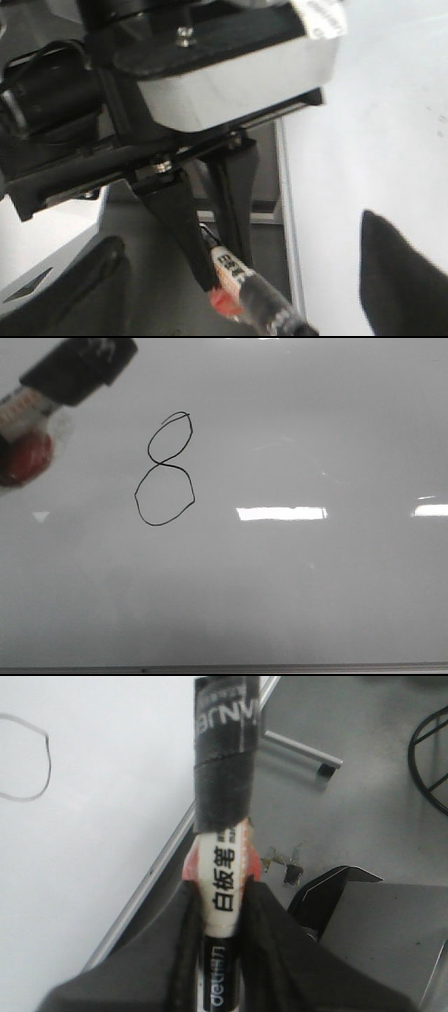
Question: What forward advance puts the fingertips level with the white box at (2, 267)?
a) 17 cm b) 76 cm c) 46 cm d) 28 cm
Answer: d)

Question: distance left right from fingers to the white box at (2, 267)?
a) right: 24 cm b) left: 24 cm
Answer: b)

